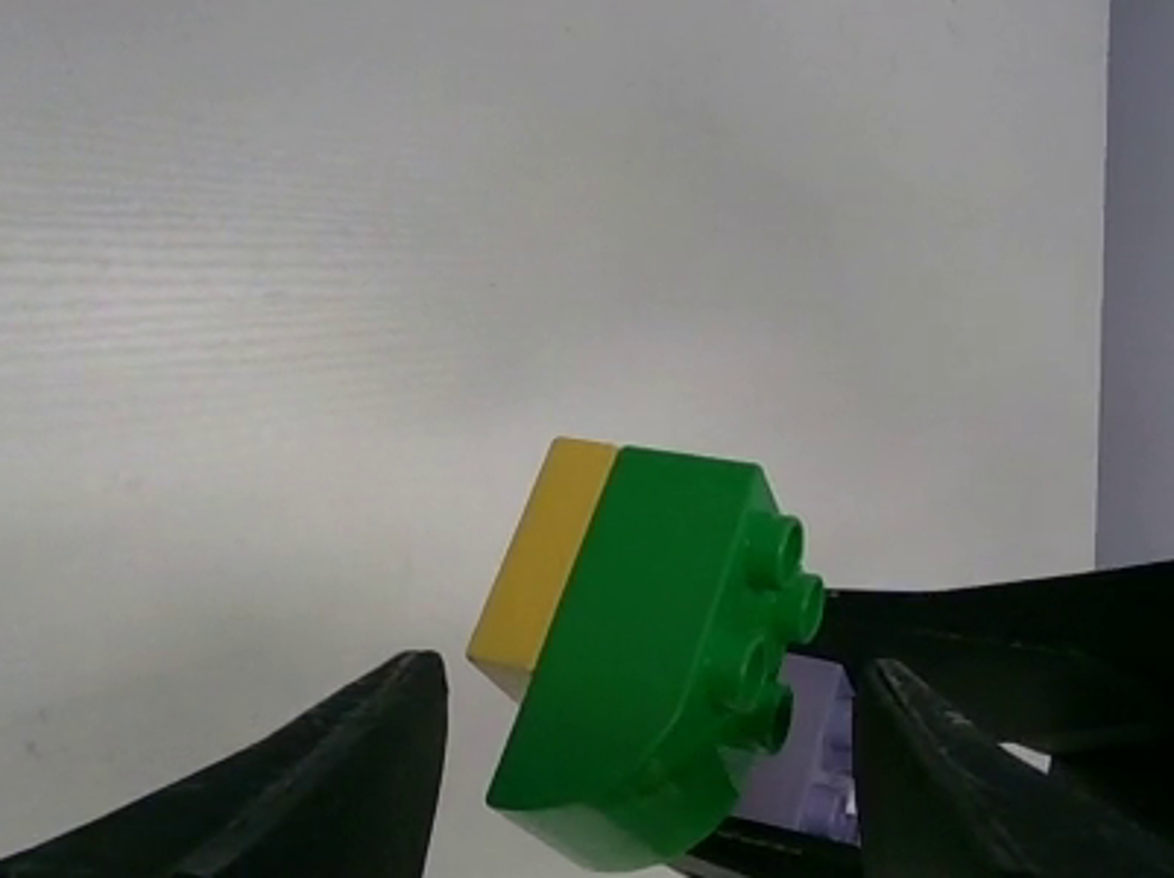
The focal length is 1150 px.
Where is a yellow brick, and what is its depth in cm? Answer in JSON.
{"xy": [513, 621], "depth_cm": 13.5}
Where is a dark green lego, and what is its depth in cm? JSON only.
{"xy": [657, 695], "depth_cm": 12.6}
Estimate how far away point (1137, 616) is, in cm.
16.5
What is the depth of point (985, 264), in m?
0.548
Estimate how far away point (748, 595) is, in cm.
13.7
